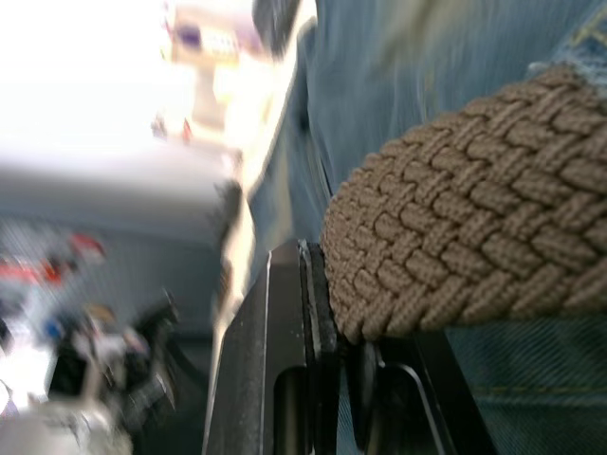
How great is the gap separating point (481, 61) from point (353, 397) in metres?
0.139

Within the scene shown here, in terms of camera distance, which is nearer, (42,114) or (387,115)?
(387,115)

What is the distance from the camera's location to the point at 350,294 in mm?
62

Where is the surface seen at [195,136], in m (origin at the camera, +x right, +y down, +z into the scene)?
(-0.253, -0.210, 0.879)

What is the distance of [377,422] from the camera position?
0.062 meters

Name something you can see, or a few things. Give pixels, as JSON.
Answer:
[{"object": "braided belt", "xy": [493, 256]}]

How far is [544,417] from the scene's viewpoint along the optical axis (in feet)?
0.329

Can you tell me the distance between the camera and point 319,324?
6.3cm

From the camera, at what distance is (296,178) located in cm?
34.9

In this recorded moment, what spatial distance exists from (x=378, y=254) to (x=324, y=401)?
2.6 cm

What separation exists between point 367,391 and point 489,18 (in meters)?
0.148

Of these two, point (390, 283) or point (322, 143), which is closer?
point (390, 283)

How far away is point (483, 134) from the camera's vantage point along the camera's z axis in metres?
0.056

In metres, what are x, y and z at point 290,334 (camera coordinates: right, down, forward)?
(-0.002, 0.017, 0.058)

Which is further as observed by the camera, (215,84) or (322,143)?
(215,84)

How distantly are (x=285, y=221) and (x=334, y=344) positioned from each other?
12.42 inches

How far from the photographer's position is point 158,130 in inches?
34.62

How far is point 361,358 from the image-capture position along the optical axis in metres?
0.061
